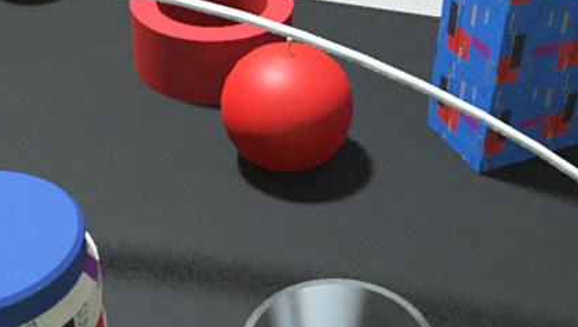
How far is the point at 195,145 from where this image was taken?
60.8cm

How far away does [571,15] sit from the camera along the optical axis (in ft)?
1.80

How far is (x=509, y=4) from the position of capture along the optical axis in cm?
52.2

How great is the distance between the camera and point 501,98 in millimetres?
562

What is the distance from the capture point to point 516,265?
52.5cm

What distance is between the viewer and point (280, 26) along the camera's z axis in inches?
14.35

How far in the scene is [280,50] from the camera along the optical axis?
56.2 cm

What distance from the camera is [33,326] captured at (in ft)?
1.09

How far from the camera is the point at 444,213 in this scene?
56.0 centimetres
